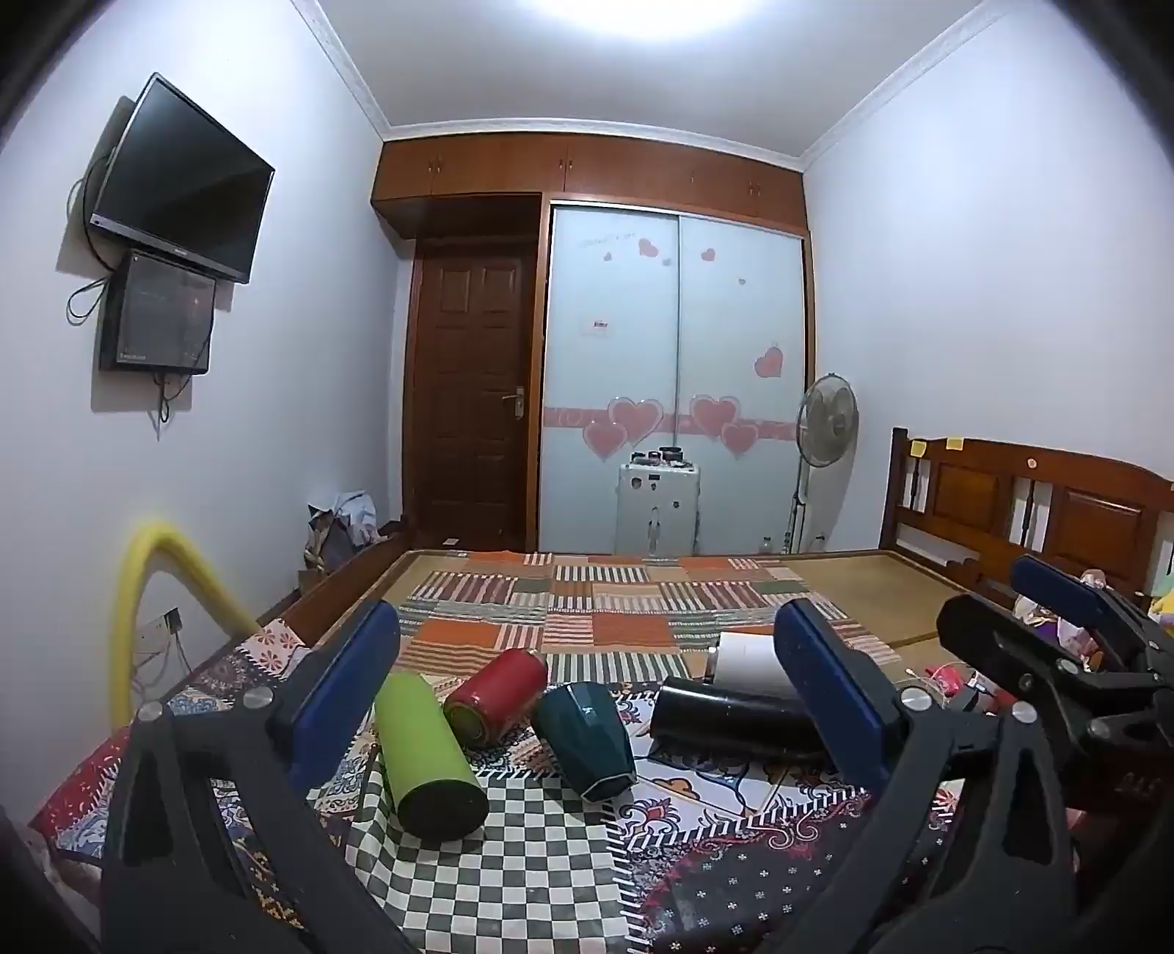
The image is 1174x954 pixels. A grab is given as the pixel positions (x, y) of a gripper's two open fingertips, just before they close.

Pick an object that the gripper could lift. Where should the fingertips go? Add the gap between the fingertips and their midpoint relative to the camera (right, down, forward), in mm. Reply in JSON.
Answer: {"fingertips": [[539, 751], [637, 731]], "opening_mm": 82, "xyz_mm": [2, 209, 306]}

